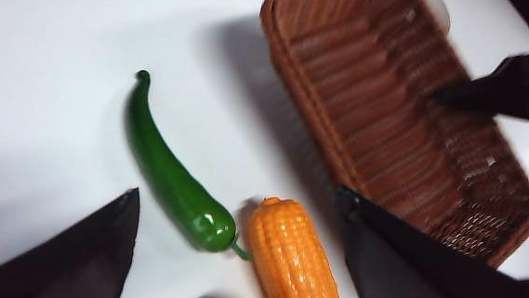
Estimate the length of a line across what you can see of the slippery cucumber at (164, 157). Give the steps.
Actual size ≈ 14.5 cm
Edges: (129, 96), (219, 251)
Size in pixels = √((219 - 129)² + (251 - 96)²) = 179 px
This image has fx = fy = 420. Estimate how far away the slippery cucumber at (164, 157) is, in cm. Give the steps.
Depth = focal length · actual size / size in pixels = 420 · 14.5 / 179 = 34.0 cm
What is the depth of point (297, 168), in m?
0.410
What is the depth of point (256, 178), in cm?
38.2
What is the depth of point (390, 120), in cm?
43.8
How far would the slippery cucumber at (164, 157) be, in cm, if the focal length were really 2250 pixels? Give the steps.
Depth = focal length · actual size / size in pixels = 2250 · 14.5 / 179 = 182.3 cm
